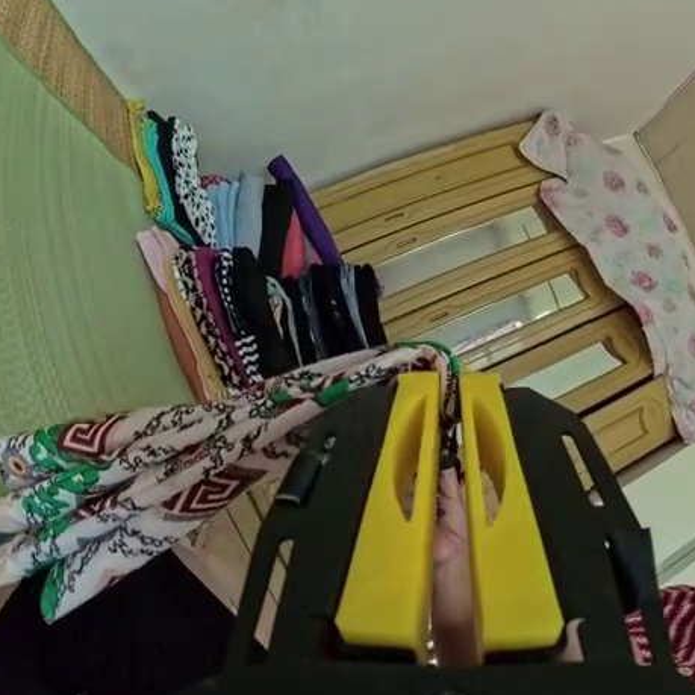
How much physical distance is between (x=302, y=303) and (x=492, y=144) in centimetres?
148.4

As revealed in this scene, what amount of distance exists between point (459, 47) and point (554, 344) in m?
1.493

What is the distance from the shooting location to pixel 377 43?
1.419 m

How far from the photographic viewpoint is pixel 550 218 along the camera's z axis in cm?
207.4

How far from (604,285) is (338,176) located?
1554 mm

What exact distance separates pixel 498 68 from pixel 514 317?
49.47 inches

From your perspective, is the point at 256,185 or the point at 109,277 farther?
the point at 256,185

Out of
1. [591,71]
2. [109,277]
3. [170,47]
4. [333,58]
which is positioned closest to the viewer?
[109,277]

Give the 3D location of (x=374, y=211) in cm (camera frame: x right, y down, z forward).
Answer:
(12.2, -70.6, 216.7)

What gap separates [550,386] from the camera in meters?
1.929

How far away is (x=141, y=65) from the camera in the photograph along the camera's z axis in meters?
1.158

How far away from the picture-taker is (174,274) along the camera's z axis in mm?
1069

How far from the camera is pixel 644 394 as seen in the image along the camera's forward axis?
1810 mm

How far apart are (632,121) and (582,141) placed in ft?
3.138

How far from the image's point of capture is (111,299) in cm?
86.8

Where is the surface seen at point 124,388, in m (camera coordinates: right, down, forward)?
(-0.440, 0.070, 0.792)

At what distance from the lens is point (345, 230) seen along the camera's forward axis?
2.164m

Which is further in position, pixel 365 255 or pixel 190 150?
pixel 365 255

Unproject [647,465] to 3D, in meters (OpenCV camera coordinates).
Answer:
(1.581, 0.623, 1.825)

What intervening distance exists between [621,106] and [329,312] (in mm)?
2499

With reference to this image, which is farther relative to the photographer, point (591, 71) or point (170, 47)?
point (591, 71)

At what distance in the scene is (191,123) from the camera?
1499 millimetres

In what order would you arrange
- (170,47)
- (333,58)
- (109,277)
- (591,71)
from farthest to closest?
(591,71), (333,58), (170,47), (109,277)
